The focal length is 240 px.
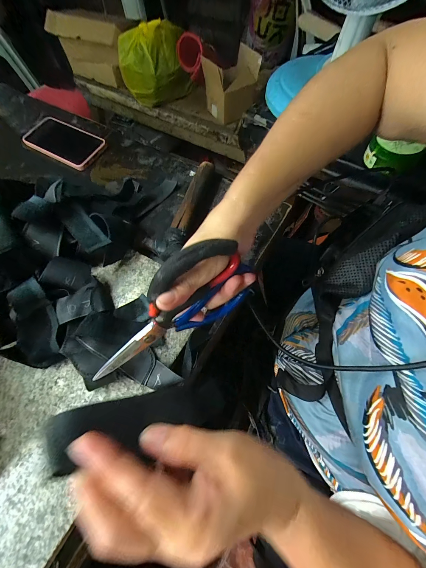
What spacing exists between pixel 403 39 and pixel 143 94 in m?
0.995

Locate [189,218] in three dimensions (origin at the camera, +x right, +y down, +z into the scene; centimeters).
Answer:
(-3.5, -9.7, 35.0)

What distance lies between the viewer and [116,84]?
40.74 inches

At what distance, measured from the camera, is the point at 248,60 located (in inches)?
31.06

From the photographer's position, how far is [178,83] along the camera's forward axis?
88.9cm

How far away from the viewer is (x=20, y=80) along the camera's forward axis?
4.141ft

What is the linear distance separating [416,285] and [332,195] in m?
0.458

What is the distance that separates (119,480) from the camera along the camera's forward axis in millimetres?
125

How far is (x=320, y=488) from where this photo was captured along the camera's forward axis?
1.174ft

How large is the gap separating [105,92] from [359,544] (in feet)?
4.943

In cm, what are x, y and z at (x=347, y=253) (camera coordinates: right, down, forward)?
(17.7, -4.0, 31.2)

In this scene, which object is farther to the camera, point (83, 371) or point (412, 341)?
point (83, 371)

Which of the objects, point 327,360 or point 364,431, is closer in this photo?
point 364,431

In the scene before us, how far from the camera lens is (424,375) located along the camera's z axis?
0.639 ft

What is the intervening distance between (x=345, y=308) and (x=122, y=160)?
17.78 inches

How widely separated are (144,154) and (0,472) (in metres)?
0.492

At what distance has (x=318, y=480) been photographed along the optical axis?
14.19 inches

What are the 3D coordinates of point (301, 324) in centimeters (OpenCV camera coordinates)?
(13.7, 6.3, 37.0)

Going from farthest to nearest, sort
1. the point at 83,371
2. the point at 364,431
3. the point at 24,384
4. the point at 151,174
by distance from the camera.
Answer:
the point at 151,174 → the point at 24,384 → the point at 83,371 → the point at 364,431

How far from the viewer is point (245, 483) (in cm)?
13.8

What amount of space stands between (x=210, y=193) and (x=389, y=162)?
40.9cm

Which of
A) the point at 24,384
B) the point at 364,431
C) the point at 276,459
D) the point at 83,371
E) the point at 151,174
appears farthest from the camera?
the point at 151,174

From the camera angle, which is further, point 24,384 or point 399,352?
point 24,384
